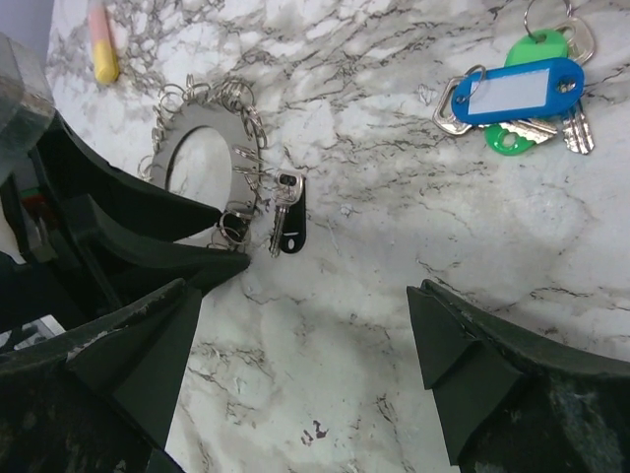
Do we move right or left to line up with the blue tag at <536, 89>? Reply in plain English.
From the hand's current position, the blue tag at <536, 89> is to the right.
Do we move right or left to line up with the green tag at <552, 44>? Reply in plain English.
From the hand's current position, the green tag at <552, 44> is to the right.
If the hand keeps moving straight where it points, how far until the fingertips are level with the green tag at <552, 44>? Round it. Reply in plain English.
In the gripper's forward direction, the gap from the tips to the green tag at <552, 44> measures 7 cm.
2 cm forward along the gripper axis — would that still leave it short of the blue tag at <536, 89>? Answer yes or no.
yes
